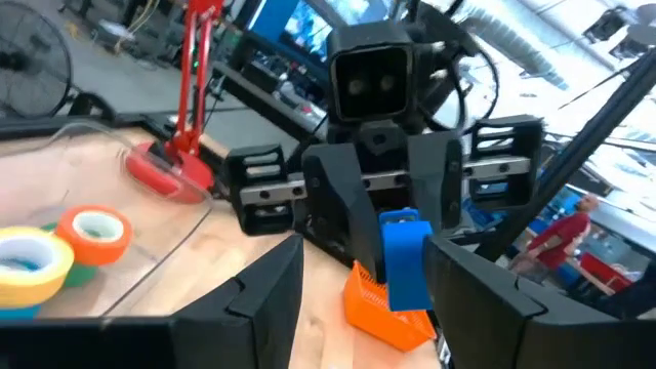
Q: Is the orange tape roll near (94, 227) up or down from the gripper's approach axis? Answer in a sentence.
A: For pointing at the orange tape roll near (94, 227), the required vertical shift in the tool frame is down.
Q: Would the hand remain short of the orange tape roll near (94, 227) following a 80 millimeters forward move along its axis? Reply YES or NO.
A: YES
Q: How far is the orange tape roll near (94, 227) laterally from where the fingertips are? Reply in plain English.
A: For the orange tape roll near (94, 227): 240 millimeters to the left.
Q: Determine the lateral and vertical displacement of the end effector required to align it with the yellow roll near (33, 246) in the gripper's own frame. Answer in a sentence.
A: Translate 249 millimeters to the left and 79 millimeters down.
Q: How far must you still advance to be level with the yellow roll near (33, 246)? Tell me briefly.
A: 134 millimeters more.
